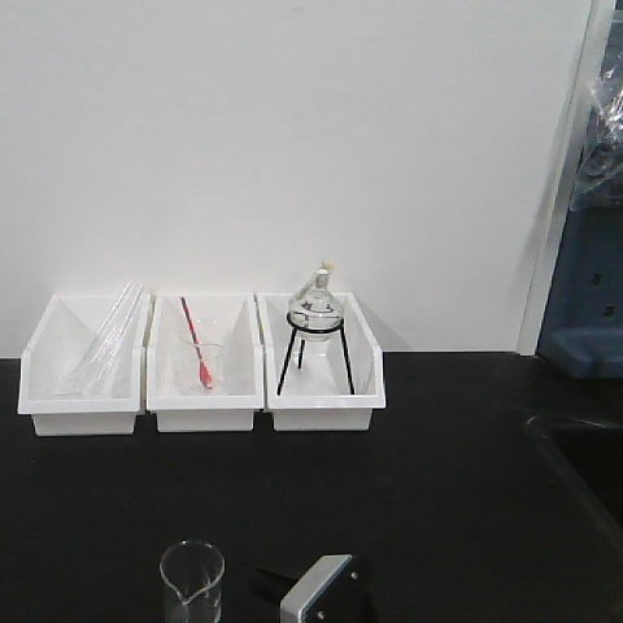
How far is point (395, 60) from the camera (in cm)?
88.5
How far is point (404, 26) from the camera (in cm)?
87.0
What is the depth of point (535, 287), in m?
1.02
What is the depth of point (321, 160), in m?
0.94
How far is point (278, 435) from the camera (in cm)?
86.7
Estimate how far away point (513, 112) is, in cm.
92.1
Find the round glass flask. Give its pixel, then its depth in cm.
(316, 313), 92.6 cm
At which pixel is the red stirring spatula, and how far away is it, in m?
(207, 380), 0.955 m
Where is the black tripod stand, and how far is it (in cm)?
(295, 331), 101.7 cm
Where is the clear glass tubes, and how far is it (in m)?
(85, 377), 0.975 m
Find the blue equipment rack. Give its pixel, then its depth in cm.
(592, 326), 102.6 cm
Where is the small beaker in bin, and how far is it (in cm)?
(216, 361), 99.4 cm
